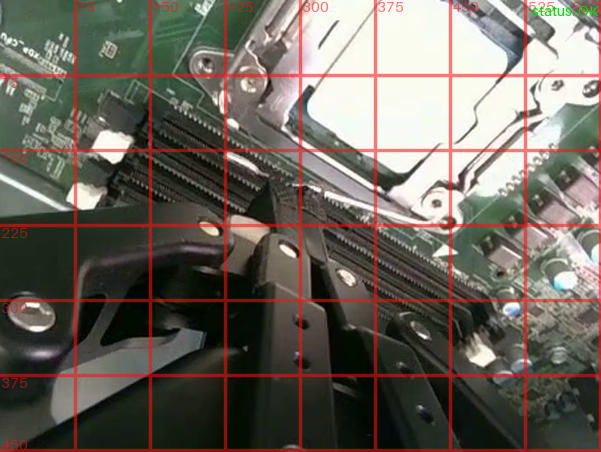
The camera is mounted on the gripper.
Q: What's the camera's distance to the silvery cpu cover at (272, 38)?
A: Somewhere near 141 mm.
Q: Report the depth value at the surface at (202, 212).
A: Approximately 112 mm.
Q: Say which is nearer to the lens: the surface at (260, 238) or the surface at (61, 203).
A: The surface at (260, 238) is the nearer one.
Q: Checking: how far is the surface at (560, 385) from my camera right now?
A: Its depth is about 233 mm.
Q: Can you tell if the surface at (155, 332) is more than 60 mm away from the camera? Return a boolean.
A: True
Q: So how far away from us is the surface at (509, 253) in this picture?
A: I'd say 182 mm.
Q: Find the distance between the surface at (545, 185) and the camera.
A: The camera is 175 mm from the surface at (545, 185).
